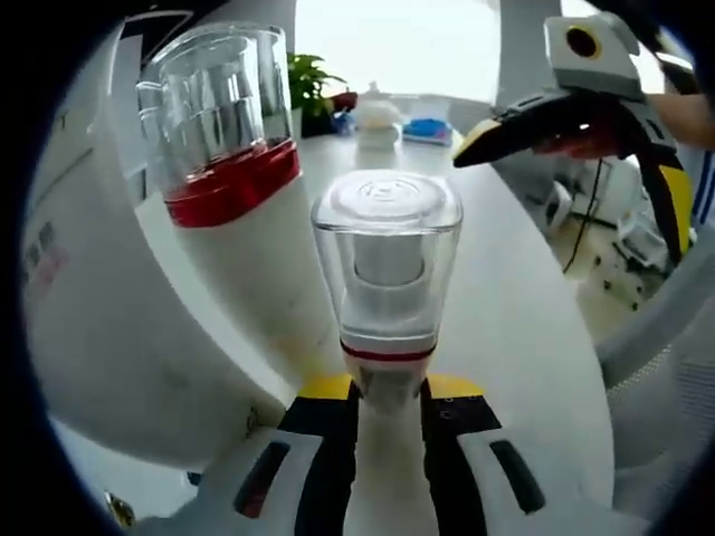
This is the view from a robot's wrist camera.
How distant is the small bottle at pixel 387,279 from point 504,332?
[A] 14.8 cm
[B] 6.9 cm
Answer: [A]
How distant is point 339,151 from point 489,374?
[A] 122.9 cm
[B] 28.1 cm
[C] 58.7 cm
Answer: [C]
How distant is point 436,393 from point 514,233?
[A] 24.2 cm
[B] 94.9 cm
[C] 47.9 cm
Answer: [A]
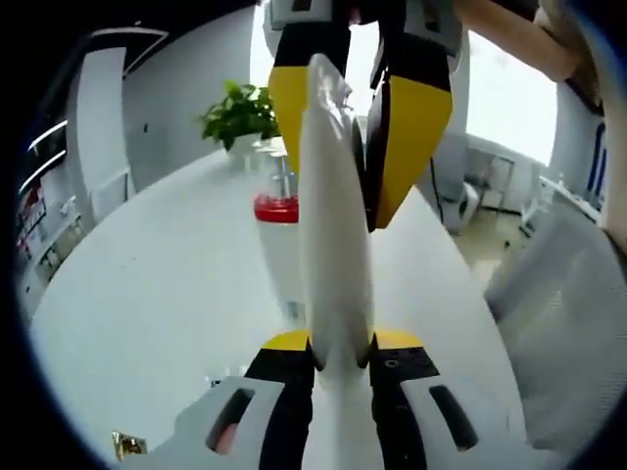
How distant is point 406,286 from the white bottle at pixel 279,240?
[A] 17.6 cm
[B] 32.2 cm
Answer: [A]
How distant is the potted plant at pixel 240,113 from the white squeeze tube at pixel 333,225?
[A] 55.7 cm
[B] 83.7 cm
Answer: [B]
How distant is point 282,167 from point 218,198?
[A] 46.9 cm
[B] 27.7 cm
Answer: [A]
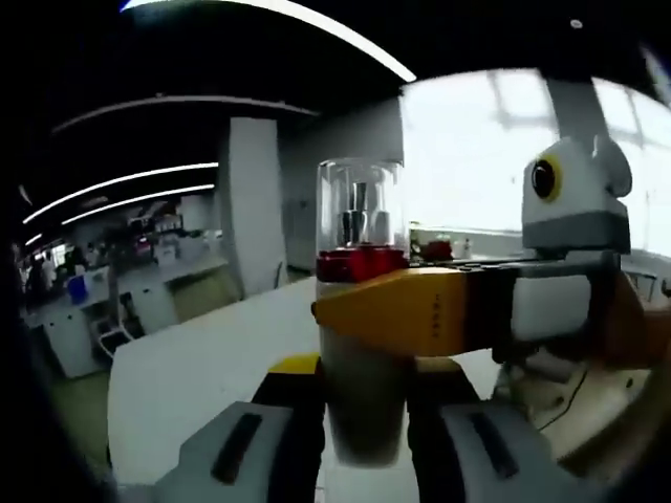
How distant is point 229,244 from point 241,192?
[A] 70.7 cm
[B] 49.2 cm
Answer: [A]
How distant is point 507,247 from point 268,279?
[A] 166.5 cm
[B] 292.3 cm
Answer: [B]
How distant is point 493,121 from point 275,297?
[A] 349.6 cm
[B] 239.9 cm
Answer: [B]
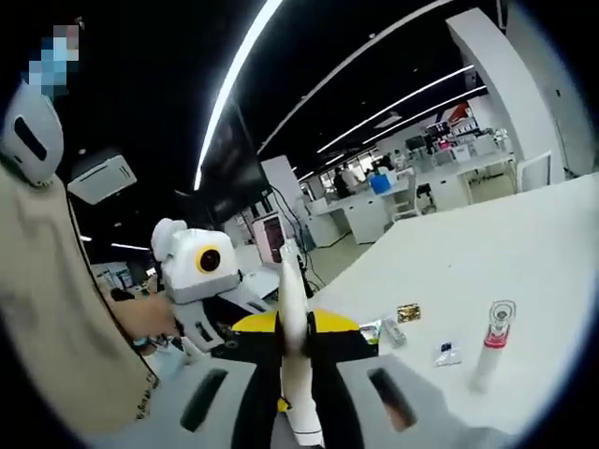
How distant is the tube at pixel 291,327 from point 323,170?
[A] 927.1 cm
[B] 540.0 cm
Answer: [B]
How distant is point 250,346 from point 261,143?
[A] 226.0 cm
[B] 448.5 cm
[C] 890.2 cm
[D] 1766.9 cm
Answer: [B]
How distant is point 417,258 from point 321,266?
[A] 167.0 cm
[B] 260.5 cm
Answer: [B]
